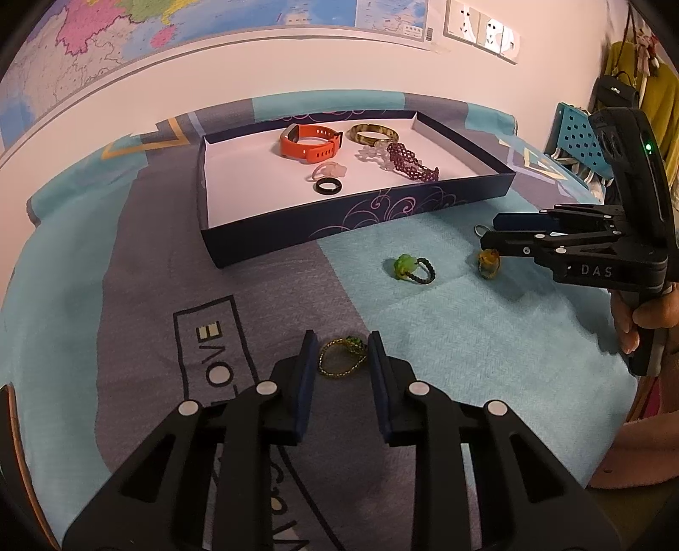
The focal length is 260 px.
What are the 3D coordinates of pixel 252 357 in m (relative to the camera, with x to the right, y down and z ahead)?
(-0.044, 0.042, 0.121)

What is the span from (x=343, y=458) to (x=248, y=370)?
0.062 metres

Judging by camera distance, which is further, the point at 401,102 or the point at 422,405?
the point at 401,102

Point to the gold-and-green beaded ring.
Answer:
[354, 346]

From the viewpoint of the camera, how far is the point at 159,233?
0.172m

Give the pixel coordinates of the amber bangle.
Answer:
[374, 134]

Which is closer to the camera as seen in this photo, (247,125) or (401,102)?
(247,125)

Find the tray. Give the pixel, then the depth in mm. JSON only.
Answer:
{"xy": [361, 212], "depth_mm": 174}

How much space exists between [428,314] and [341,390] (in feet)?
0.218

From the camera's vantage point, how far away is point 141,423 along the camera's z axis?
0.086 meters

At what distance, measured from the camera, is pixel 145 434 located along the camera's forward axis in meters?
0.083

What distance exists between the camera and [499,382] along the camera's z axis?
0.116 meters

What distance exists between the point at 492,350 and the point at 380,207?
0.119 meters

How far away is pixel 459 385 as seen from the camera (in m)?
0.116

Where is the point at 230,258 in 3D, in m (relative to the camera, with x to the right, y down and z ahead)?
(-0.069, -0.010, 0.153)

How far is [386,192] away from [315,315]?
9.4 centimetres

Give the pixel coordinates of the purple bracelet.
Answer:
(410, 161)

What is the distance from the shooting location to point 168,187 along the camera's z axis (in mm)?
215

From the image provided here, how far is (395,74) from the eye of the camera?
345 mm

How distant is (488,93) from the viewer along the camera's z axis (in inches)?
16.52

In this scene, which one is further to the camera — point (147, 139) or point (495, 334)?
point (147, 139)

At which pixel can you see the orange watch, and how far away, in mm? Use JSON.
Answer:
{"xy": [308, 146], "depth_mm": 230}

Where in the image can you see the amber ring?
(488,261)
